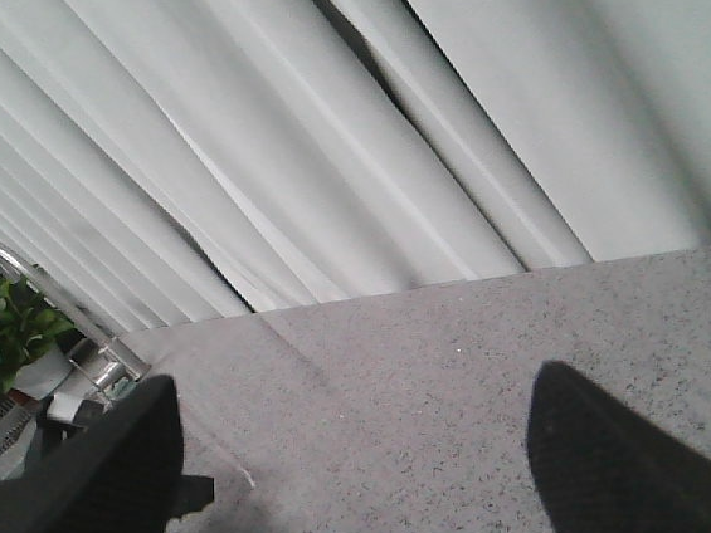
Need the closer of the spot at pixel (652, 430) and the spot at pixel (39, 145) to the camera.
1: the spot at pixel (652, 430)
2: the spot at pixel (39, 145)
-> 1
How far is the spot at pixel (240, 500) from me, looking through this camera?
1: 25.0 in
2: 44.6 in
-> 1
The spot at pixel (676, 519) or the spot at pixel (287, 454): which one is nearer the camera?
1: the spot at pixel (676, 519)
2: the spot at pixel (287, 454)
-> 1
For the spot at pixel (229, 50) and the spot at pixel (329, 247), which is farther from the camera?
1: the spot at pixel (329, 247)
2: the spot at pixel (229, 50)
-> 1
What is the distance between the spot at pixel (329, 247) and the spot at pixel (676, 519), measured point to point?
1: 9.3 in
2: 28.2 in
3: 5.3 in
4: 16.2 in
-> 2
